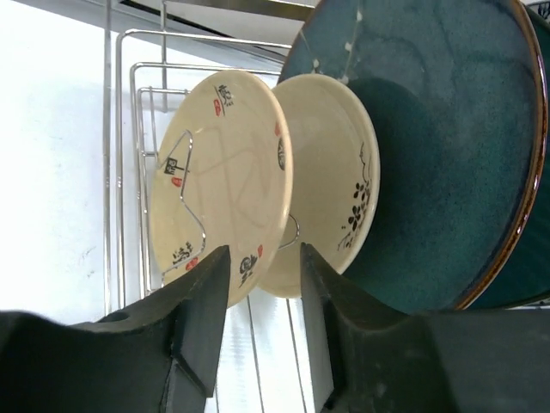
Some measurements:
distance from the surface at (x=64, y=318) to the dark teal round plate at (x=438, y=146): 256 millimetres.
lens-to-dark teal round plate at (x=438, y=146) distance: 153 millimetres.
the surface at (x=420, y=206) distance to camera: 164 millimetres.
distance from camera to the surface at (x=61, y=64): 297 millimetres.
3D distance between the surface at (x=61, y=64) and the surface at (x=131, y=16): 89 millimetres.
sensor-to-surface at (x=131, y=16) distance: 339 millimetres.
the surface at (x=131, y=123) to the surface at (x=420, y=206) straight line: 252 millimetres.
direct distance the surface at (x=64, y=375)–the surface at (x=171, y=186): 214 millimetres.
